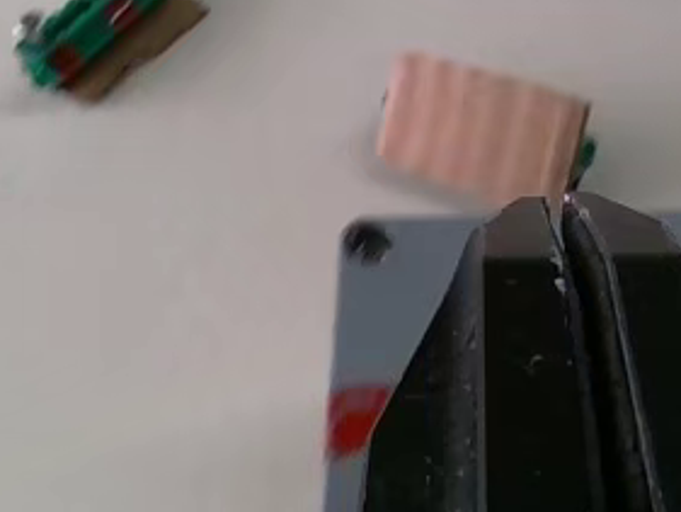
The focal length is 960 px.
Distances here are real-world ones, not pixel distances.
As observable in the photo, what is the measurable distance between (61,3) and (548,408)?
233 millimetres

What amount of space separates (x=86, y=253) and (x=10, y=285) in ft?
0.055

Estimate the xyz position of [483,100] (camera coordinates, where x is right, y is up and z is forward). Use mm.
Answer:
(31, 33, 203)

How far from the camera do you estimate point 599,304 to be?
0.072 metres

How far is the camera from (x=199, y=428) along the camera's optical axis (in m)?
0.199

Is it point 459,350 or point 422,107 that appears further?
point 422,107

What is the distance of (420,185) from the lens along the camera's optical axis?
0.221m

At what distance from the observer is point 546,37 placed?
238 millimetres

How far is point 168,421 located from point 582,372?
14.4cm

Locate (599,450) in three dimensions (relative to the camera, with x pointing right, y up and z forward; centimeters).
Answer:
(1.8, -1.3, 6.5)

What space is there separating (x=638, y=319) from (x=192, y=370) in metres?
0.147

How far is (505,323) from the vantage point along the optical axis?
0.070 m

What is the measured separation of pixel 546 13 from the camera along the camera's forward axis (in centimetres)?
24.2

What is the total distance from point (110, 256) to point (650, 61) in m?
0.137

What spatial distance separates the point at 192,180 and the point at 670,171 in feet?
0.365

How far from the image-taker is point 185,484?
0.194 m

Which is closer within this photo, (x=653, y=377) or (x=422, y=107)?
(x=653, y=377)

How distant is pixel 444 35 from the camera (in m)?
0.243

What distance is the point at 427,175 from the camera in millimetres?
212

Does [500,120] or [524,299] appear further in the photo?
[500,120]

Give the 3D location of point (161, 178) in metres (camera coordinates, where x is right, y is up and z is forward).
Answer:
(-0.041, 0.019, 0.231)
